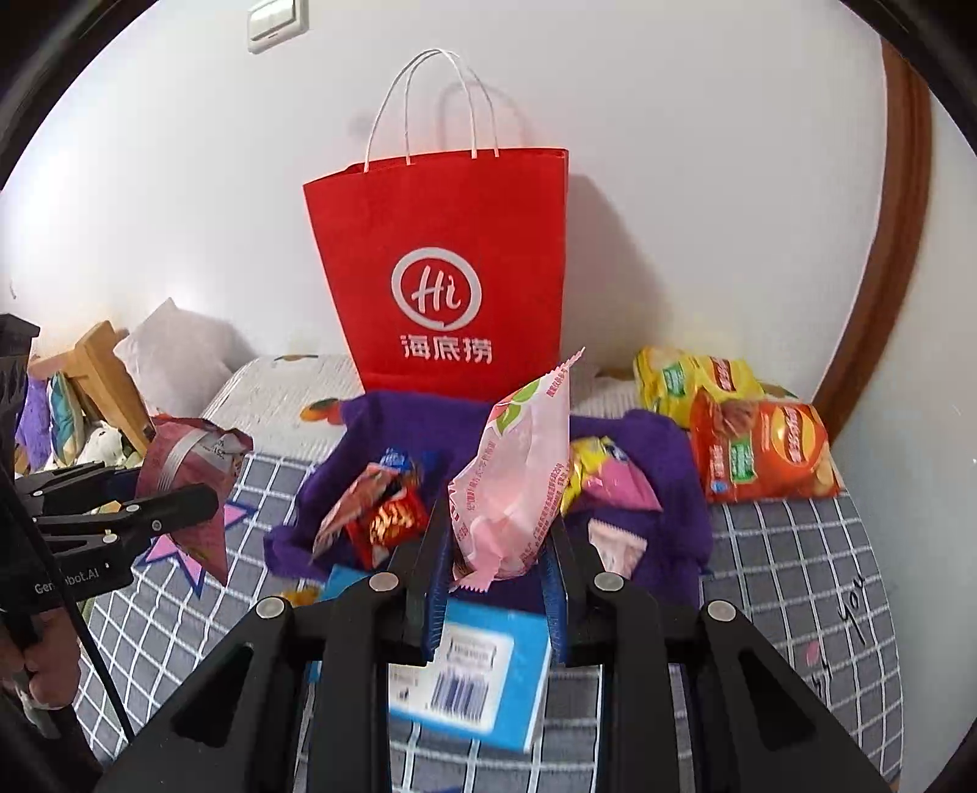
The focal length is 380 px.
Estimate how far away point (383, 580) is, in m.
0.077
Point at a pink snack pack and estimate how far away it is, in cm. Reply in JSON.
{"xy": [504, 502], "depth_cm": 9.6}
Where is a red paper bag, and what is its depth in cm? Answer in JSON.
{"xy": [443, 252], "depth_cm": 28.8}
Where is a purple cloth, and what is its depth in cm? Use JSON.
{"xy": [412, 422], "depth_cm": 38.9}
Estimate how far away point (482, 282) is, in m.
0.305
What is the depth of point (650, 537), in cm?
29.2
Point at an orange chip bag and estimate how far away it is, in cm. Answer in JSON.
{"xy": [751, 450], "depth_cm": 30.2}
